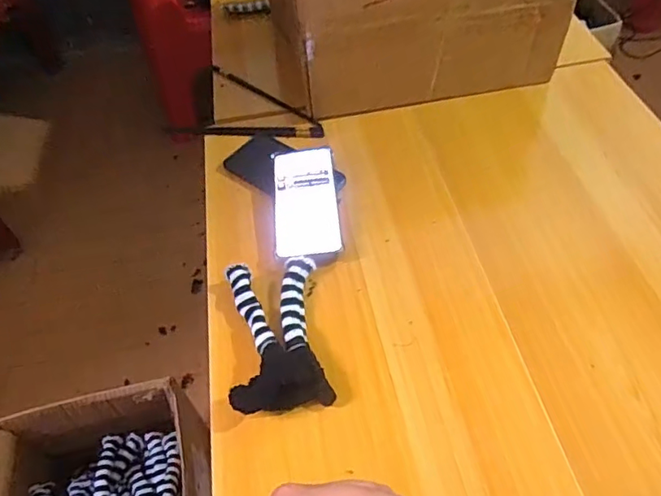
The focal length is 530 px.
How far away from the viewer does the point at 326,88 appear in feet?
2.282

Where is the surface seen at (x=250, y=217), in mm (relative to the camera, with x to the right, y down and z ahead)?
(-97, -37, 634)

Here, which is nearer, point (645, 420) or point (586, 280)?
point (645, 420)

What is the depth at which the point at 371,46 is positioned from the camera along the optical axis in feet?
2.167

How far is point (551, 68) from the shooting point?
72.2 cm

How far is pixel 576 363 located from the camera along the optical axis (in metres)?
0.497

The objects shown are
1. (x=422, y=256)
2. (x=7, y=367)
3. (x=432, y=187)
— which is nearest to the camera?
(x=422, y=256)

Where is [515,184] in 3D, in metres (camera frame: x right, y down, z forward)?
(0.222, -0.076, 0.641)

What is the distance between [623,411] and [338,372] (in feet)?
0.823

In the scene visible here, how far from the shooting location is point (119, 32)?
1752mm

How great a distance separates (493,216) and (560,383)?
203 millimetres

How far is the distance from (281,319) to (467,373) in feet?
0.611

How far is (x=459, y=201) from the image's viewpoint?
0.628m

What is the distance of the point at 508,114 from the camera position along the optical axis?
722 millimetres

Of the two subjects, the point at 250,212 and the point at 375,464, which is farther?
the point at 250,212

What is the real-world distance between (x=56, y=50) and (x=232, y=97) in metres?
1.275

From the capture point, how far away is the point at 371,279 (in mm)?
568

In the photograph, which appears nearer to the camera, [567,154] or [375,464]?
[375,464]

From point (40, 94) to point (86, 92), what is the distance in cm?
14.4

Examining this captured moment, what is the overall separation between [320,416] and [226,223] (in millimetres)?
266

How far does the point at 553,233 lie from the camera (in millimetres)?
588

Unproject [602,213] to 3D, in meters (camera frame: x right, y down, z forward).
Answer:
(0.306, -0.039, 0.604)

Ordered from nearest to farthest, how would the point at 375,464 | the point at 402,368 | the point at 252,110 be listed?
the point at 375,464
the point at 402,368
the point at 252,110
